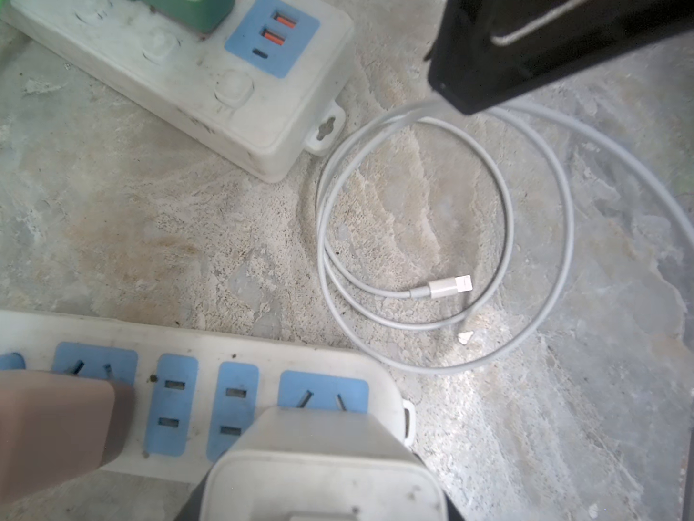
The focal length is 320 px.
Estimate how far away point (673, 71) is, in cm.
16.9
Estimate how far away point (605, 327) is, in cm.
14.7
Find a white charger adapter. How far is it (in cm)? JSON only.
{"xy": [318, 477], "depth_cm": 6.3}
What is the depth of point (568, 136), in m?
0.164
